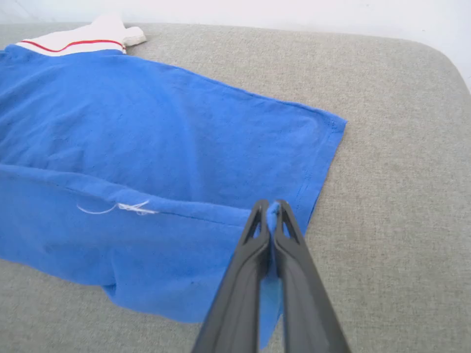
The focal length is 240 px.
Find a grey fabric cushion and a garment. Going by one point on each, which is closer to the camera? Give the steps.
Grey fabric cushion: at (418, 244), depth ≈ 21.1 cm
Garment: at (123, 155), depth ≈ 23.5 cm
Compare the depths: 21.1 < 23.5
Closer: grey fabric cushion
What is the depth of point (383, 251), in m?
0.207
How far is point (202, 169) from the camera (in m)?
0.230
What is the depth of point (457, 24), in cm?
42.3
